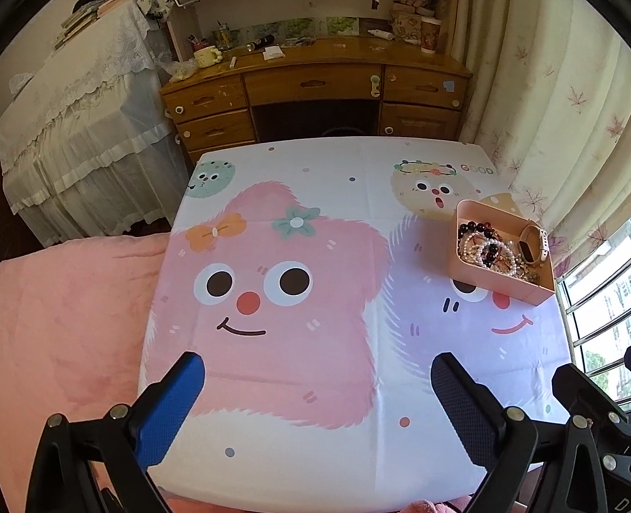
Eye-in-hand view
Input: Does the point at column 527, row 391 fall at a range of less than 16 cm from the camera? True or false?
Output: false
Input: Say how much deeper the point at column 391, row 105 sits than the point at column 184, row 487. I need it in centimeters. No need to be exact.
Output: 67
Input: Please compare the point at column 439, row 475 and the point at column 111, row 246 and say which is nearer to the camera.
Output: point at column 439, row 475
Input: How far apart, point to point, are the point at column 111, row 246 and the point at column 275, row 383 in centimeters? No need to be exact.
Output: 67
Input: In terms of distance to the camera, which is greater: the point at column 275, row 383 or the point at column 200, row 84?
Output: point at column 200, row 84
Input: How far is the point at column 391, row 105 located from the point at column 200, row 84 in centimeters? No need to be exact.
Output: 72
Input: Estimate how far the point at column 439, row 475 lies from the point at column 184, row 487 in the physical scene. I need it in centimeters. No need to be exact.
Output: 32
